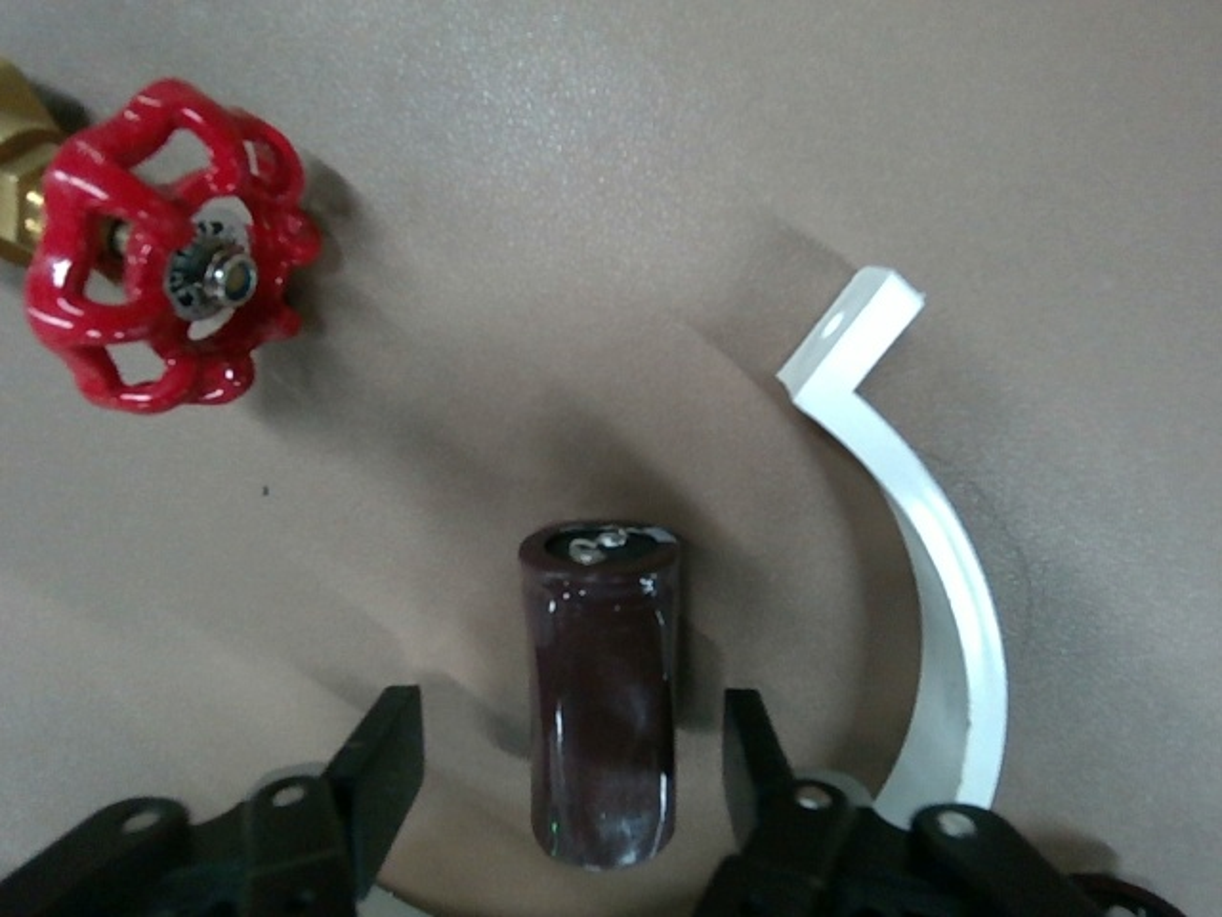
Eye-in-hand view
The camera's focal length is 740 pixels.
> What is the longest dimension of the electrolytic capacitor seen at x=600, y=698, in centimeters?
6.4cm
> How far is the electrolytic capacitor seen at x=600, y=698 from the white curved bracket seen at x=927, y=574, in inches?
2.5in
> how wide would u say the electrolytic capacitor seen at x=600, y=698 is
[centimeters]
2.6cm
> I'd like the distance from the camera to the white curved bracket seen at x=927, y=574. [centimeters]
13.6cm
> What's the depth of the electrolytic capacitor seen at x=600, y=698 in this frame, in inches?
5.0in
